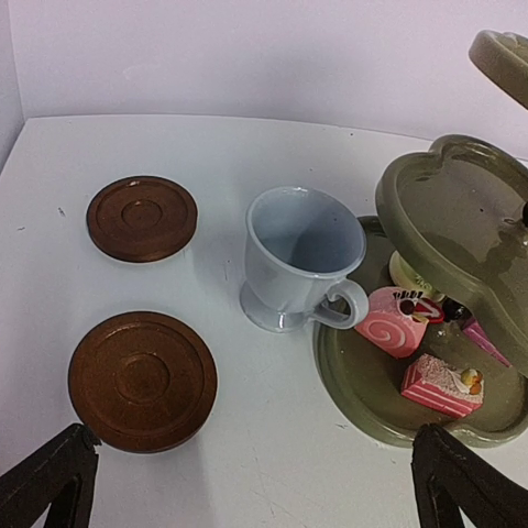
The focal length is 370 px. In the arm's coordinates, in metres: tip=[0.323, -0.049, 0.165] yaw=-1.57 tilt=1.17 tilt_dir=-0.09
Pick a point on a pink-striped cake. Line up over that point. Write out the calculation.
Pink-striped cake: pixel (432, 384)
Where the gripper would land: (207, 493)
Offset right in the picture: about 0.169 m
Offset up in the picture: about 0.076 m
Picture right, in the arm's axes = (cos(yaw), sin(yaw)) = (cos(-1.57), sin(-1.57)) = (0.001, -1.000)
Picture up, in the arm's axes = (-sin(yaw), cos(yaw)) = (1.000, 0.001)
Move = offset right * picture right + offset up * picture up = 0.169 * (0.001, -1.000) + 0.076 * (1.000, 0.001) = (0.076, -0.169) m
Goal = tip + move = (0.323, -0.049) + (0.076, -0.169) = (0.399, -0.218) m
Length of the move = sqrt(0.076^2 + (-0.169)^2) = 0.185 m
Already lined up (within 0.02 m)? 0.185 >= 0.02, so no
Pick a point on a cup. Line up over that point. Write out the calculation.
Cup: pixel (305, 242)
Where the gripper would land: (207, 493)
Offset right in the picture: about 0.063 m
Offset up in the picture: about 0.190 m
Picture right, in the arm's axes = (cos(yaw), sin(yaw)) = (cos(-1.57), sin(-1.57)) = (0.001, -1.000)
Picture up, in the arm's axes = (-sin(yaw), cos(yaw)) = (1.000, 0.001)
Move = offset right * picture right + offset up * picture up = 0.063 * (0.001, -1.000) + 0.190 * (1.000, 0.001) = (0.190, -0.063) m
Goal = tip + move = (0.323, -0.049) + (0.190, -0.063) = (0.513, -0.112) m
Length of the move = sqrt(0.190^2 + (-0.063)^2) = 0.200 m
Already lined up (within 0.02 m)? 0.200 >= 0.02, so no
